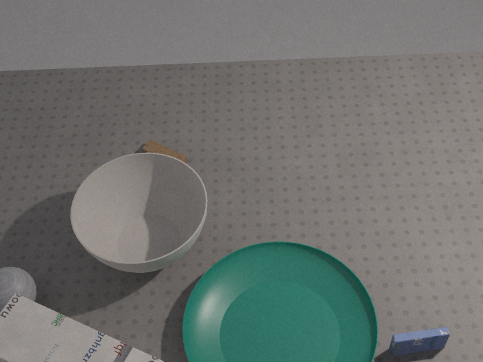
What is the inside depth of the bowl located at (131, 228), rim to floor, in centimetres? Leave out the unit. 8.6
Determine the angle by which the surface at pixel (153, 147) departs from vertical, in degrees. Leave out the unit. 90
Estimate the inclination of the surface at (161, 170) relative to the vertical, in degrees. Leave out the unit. 21
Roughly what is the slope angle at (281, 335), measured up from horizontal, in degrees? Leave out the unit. 0
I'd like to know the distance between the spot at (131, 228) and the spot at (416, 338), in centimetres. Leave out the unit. 41.2
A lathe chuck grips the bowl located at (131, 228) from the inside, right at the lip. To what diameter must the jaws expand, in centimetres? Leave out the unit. 17.3
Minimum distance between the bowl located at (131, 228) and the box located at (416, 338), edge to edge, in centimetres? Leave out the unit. 26.7
